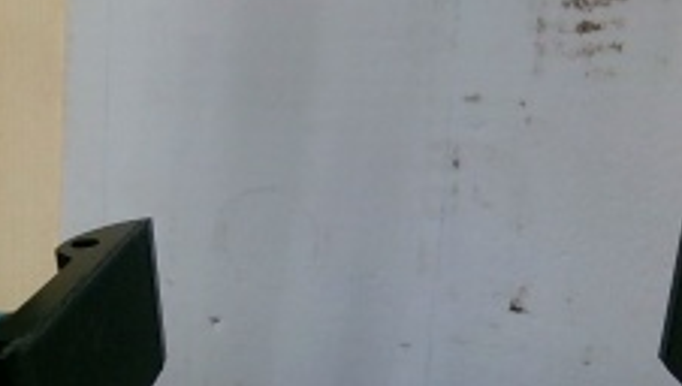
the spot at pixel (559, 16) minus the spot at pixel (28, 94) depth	-8 cm
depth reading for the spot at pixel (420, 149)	32 cm
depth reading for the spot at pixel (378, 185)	33 cm
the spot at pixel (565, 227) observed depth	31 cm
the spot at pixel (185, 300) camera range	35 cm
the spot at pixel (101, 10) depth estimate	35 cm
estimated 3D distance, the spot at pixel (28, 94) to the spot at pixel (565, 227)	31 cm
